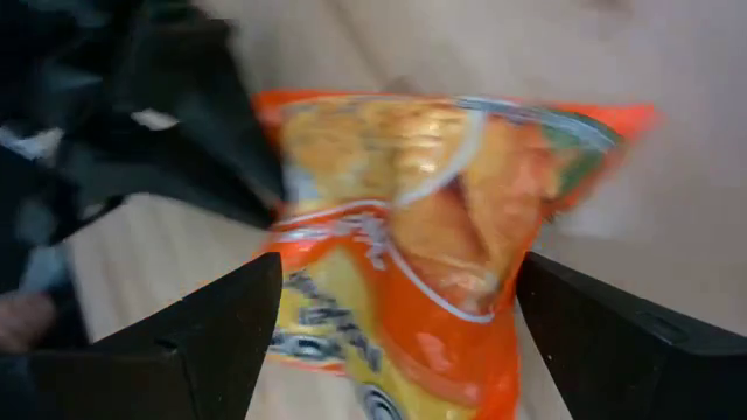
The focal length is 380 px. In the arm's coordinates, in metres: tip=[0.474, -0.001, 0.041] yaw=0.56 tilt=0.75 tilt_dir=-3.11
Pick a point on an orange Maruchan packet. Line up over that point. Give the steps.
Orange Maruchan packet: at (428, 179)
Where the gripper would land: (408, 273)
Error right in the picture ≈ 0.007 m
Error up in the picture ≈ 0.026 m
Picture right, in the arm's axes = (cos(yaw), sin(yaw)) = (cos(0.56), sin(0.56)) = (0.847, 0.531)
Picture up, in the arm's axes = (-sin(yaw), cos(yaw)) = (-0.531, 0.847)
Move = error right × picture right + error up × picture up = 0.007 × (0.847, 0.531) + 0.026 × (-0.531, 0.847) = (-0.008, 0.026) m
Target = tip + move = (0.474, -0.001) + (-0.008, 0.026) = (0.466, 0.025) m
Distance to move = √((-0.008)² + 0.026²) = 0.027 m
Already lined up (within 0.02 m)? 0.027 ≥ 0.02, so no
